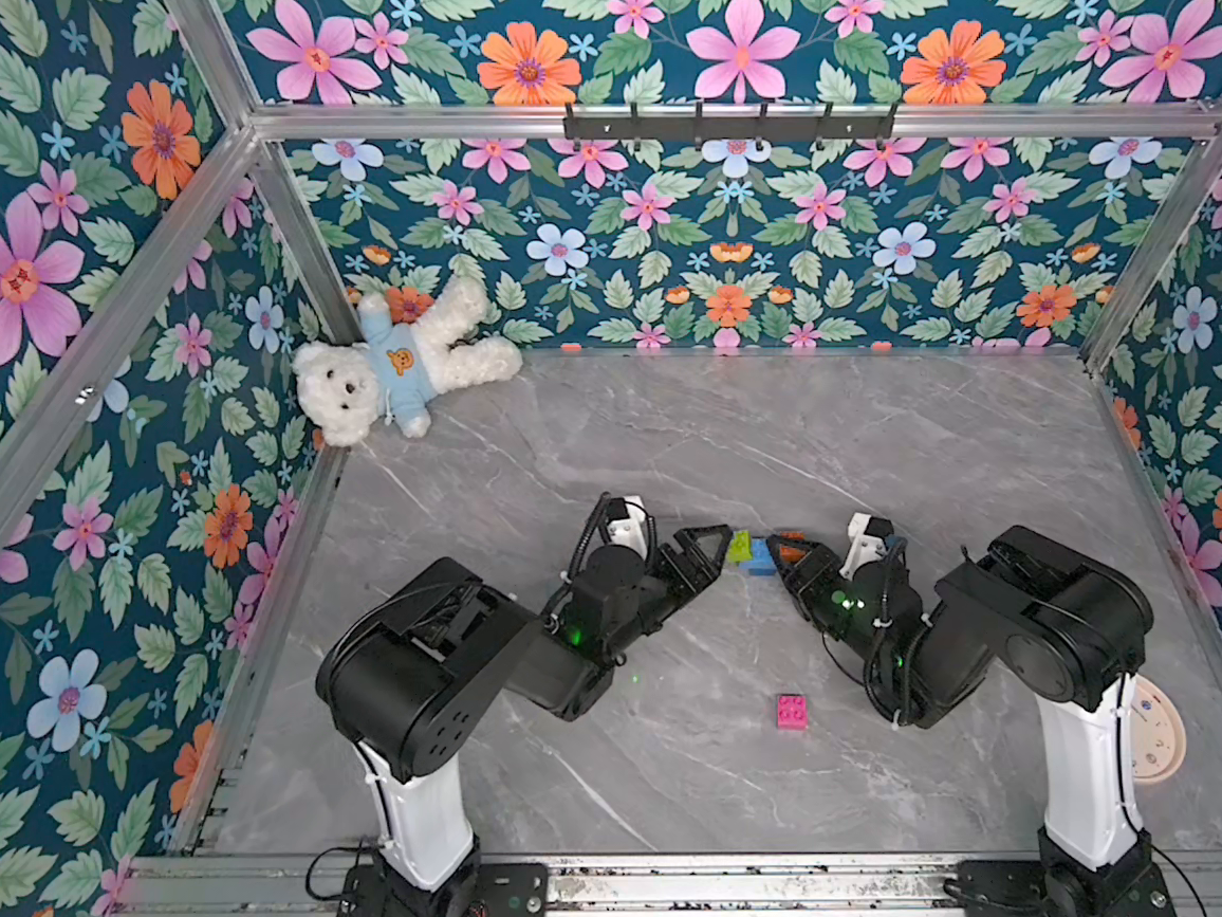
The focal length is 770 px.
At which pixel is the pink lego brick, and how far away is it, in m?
(794, 711), 0.857 m
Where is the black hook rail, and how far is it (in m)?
(765, 127), 0.929 m
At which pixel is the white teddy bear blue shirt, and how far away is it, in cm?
(390, 372), 109.9 cm
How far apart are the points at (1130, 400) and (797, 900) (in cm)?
87.4
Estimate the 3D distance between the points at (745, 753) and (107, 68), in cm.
95.0
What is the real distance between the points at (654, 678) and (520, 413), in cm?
45.5
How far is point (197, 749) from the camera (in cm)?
88.8
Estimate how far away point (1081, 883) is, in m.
0.65
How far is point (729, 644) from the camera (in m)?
0.93
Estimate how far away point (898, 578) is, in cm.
78.0
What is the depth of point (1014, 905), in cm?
74.6
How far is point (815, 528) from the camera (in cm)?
103.5
